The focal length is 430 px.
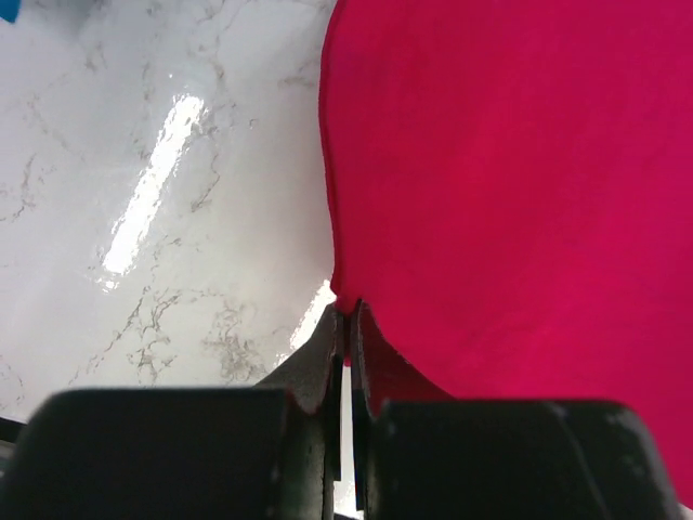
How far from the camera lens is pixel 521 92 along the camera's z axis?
8.14 inches

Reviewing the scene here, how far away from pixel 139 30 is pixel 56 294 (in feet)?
0.41

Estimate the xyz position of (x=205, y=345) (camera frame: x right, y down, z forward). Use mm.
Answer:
(-76, 43, 219)

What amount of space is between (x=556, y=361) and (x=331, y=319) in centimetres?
21.0

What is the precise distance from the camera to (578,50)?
0.20m

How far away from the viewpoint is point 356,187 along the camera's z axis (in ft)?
0.71

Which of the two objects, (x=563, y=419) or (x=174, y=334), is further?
(x=174, y=334)

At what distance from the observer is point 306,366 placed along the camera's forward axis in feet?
0.29

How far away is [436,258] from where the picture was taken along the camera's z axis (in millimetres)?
237

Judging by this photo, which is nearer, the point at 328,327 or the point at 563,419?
the point at 563,419

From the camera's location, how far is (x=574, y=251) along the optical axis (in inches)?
9.75

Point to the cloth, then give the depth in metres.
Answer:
[509,184], 0.227 metres

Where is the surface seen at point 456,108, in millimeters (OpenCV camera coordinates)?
(51, -75, 206)

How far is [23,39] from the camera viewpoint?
16.7cm

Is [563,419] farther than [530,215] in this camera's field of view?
No

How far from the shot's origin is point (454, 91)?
0.664 ft

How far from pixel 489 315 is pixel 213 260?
0.530ft

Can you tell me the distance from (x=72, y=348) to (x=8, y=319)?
0.097 ft
